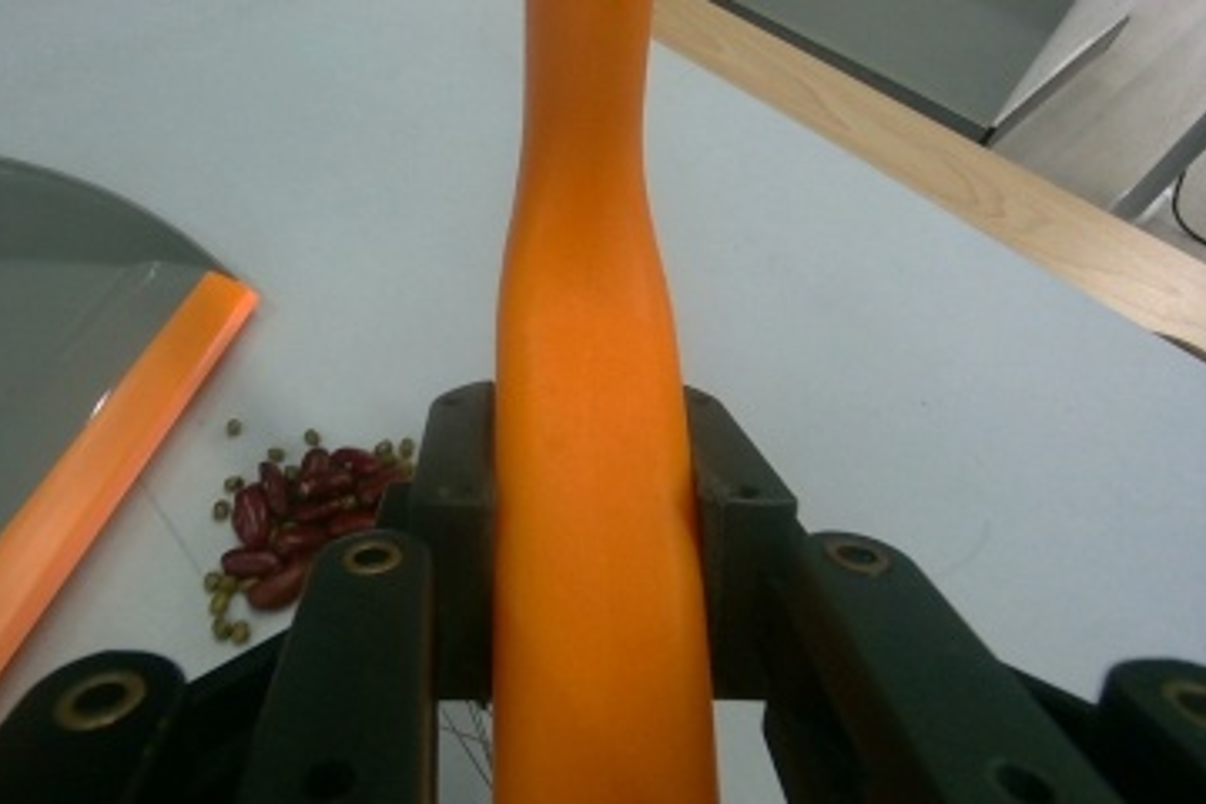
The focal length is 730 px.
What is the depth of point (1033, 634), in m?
0.191
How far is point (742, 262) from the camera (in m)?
0.267
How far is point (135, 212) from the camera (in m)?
0.233
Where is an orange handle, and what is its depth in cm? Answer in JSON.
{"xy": [601, 695], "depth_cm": 6.9}
